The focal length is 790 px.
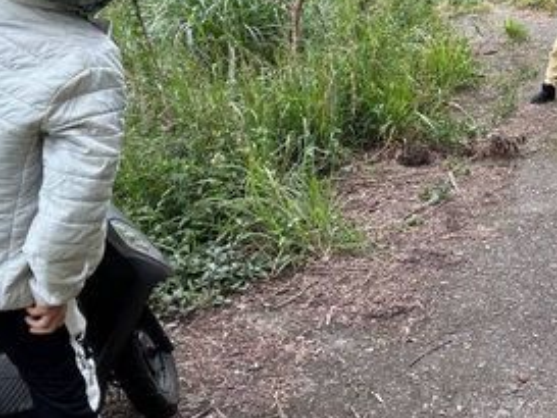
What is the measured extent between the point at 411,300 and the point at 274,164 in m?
1.38

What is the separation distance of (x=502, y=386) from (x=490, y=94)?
3895 mm

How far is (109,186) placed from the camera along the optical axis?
187cm

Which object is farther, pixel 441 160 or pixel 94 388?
pixel 441 160

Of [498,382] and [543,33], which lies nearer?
[498,382]

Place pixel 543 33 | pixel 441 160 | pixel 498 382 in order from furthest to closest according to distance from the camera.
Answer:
pixel 543 33, pixel 441 160, pixel 498 382

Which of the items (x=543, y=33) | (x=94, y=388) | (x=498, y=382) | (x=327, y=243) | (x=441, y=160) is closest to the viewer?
(x=94, y=388)

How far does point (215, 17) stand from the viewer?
19.0ft

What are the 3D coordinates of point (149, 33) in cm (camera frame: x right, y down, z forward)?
(-90, -124, 557)

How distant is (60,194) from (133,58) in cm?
332

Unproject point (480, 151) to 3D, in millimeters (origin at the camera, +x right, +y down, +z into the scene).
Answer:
(1287, -365, 4908)

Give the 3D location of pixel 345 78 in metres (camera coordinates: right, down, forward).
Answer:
(0.44, -0.85, 5.04)

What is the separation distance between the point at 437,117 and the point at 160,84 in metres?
1.85

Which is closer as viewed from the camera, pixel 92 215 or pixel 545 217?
pixel 92 215

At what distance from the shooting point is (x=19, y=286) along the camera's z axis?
6.39 feet

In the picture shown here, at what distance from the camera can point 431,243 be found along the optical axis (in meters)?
3.87

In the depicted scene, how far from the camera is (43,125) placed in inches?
72.1

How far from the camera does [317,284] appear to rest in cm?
365

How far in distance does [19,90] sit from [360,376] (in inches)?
66.8

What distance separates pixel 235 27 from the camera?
5824mm

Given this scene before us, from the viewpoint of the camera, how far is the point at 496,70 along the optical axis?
6869 mm

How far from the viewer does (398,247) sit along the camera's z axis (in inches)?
153

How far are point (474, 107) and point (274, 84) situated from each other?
6.14 ft
